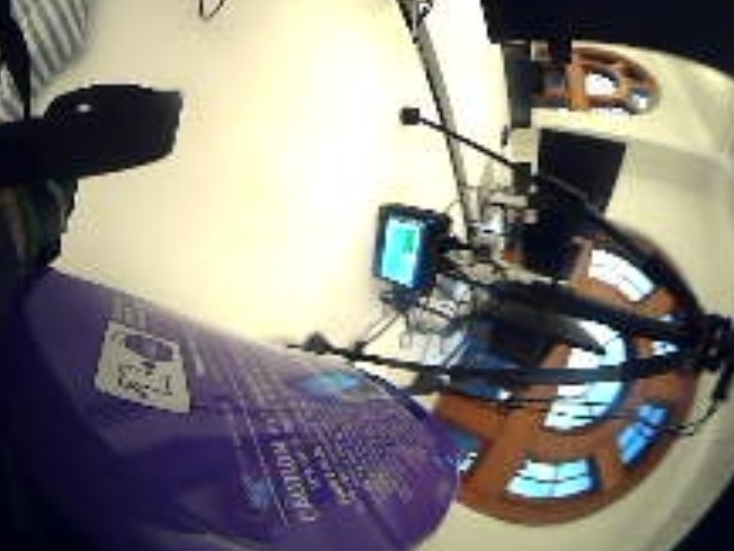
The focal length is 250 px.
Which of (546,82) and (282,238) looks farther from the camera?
(546,82)

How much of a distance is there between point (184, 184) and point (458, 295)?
2.130 feet

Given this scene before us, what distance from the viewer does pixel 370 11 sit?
255mm

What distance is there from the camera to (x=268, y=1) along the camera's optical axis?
6.19 inches

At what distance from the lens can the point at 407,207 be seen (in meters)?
0.39

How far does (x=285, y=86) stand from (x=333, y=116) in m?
0.08

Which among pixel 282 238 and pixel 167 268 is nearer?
pixel 167 268

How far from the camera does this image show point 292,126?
248 mm

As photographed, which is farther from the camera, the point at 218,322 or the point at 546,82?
the point at 546,82

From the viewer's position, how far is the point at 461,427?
1.82 metres

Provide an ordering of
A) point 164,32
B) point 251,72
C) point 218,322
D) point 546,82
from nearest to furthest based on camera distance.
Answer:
1. point 164,32
2. point 251,72
3. point 218,322
4. point 546,82

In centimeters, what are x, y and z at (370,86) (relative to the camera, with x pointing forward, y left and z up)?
(31.1, -0.9, 27.8)

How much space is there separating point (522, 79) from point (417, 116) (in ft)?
3.73

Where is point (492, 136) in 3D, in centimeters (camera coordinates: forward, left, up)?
(68.3, -40.8, 41.9)

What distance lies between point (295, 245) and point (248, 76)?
0.20m

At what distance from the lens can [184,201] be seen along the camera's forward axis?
0.19 m

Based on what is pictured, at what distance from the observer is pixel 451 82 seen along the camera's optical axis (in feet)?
1.48

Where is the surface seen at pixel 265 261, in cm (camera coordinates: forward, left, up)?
(28.0, 11.6, 1.3)

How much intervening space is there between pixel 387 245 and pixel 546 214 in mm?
972

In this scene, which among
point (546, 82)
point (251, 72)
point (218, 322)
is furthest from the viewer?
point (546, 82)

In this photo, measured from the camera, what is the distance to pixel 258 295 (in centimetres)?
28.7

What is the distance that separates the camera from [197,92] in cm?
16.0

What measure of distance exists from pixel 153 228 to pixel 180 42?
0.17 m
